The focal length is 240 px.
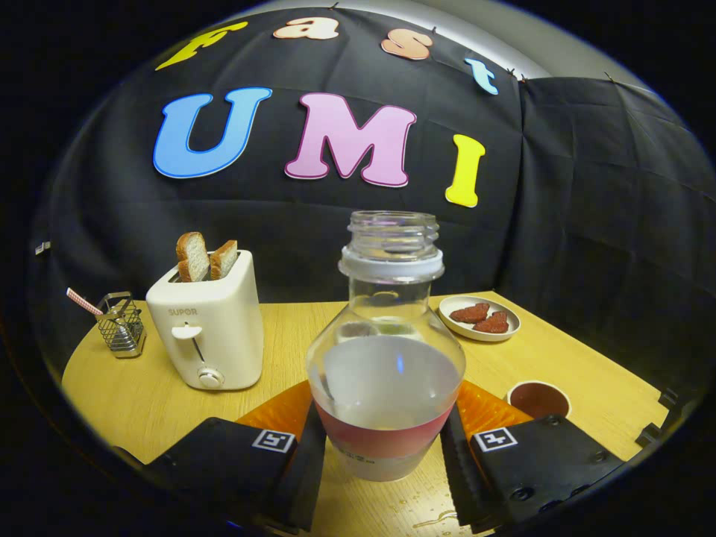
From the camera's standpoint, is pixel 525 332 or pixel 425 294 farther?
pixel 525 332

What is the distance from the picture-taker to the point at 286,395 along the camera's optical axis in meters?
0.108

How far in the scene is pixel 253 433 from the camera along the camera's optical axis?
6.5 cm

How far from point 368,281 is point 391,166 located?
25.80 inches

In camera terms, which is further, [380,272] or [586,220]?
[586,220]

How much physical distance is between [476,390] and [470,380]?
26.4 cm

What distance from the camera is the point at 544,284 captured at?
0.834 metres

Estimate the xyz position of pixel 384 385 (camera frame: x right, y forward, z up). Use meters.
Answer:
(0.008, 0.071, -0.044)

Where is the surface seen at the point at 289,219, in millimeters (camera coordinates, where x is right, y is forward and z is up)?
(-171, 580, 138)

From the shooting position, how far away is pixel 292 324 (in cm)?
45.2

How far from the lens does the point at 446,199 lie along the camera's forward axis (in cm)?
74.3

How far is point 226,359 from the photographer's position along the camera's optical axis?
23.1cm

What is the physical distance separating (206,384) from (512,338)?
555mm

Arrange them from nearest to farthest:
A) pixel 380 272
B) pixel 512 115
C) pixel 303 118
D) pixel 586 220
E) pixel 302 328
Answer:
pixel 380 272 < pixel 302 328 < pixel 303 118 < pixel 586 220 < pixel 512 115

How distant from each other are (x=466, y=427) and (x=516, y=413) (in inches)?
1.02

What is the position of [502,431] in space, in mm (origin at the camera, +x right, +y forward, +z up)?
(50, 58, -69)

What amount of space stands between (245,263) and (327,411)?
0.964ft

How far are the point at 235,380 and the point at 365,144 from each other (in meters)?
0.664

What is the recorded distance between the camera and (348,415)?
0.234ft

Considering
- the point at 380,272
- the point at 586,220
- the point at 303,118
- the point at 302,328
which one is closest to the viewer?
the point at 380,272

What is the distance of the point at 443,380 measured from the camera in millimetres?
74

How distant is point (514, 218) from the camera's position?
3.058 feet

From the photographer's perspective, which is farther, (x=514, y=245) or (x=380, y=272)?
(x=514, y=245)
